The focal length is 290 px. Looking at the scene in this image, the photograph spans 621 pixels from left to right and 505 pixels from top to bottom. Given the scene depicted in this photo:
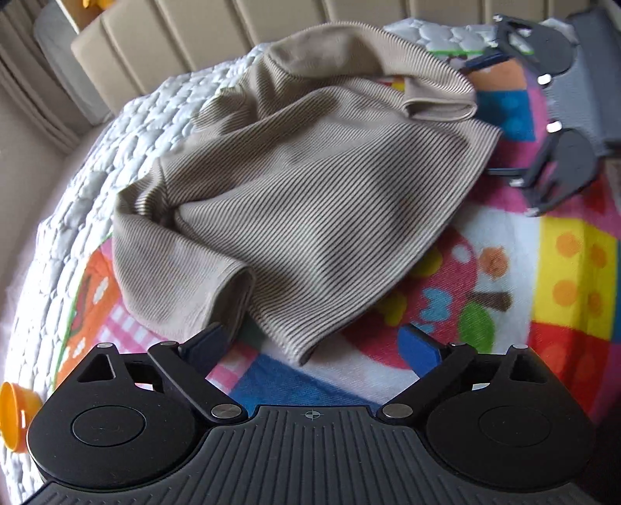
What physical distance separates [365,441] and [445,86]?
34.2cm

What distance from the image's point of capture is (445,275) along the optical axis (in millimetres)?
209

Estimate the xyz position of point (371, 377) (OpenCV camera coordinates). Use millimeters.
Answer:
(41, 83, 187)

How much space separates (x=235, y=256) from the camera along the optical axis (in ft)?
0.81

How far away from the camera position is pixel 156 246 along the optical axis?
0.25 m

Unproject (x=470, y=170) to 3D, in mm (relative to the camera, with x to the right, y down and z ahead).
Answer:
(136, -74, 214)

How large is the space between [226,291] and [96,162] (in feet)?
1.84

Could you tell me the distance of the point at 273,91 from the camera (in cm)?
33.5

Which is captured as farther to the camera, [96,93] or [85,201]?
[96,93]

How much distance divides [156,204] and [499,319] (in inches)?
13.34

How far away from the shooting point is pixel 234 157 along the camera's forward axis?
28.8 centimetres

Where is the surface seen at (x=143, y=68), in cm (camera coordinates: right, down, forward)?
(-46.2, -51.7, 57.0)

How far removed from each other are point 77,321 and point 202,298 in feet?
0.77

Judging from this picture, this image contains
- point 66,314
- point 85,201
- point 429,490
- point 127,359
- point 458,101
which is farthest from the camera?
point 85,201

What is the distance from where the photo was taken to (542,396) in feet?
0.17

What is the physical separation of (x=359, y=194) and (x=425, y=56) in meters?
0.21

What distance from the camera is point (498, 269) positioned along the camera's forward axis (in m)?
0.20

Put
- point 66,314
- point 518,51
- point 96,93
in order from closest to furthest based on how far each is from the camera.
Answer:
point 518,51
point 66,314
point 96,93

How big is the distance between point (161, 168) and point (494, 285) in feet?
1.14

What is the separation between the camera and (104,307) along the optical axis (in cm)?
27.8

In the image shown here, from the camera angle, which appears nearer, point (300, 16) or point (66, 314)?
point (66, 314)

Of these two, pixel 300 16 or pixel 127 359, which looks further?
pixel 300 16

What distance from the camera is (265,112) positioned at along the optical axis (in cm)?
33.0
